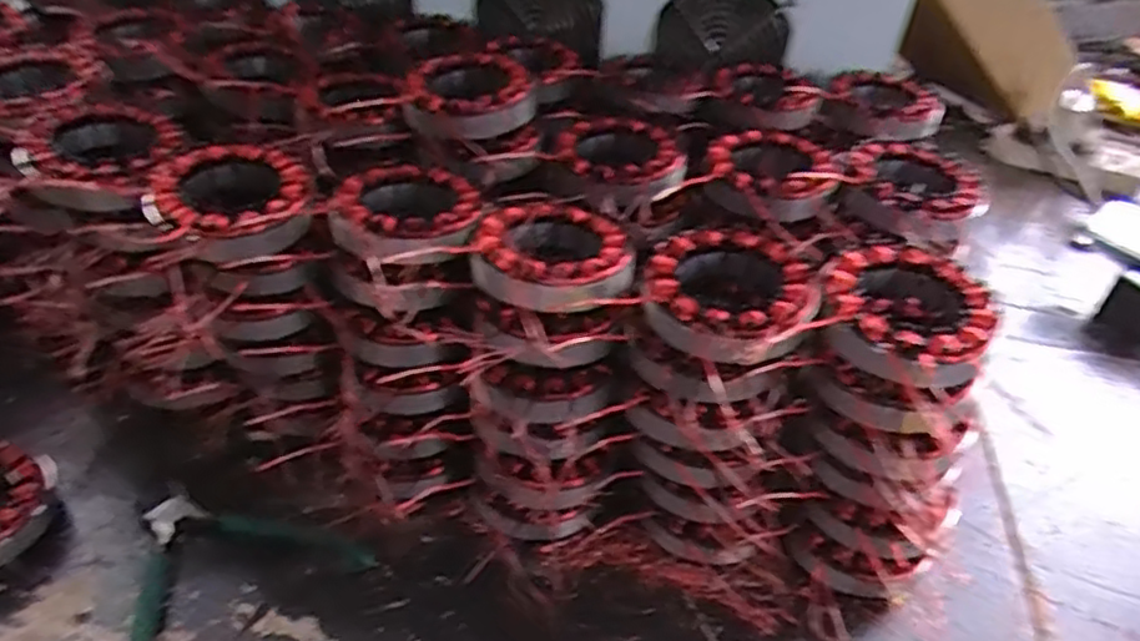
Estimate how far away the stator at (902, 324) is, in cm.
39.5
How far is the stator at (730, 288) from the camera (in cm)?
40.5
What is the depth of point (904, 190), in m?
0.49
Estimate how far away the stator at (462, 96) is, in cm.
51.5
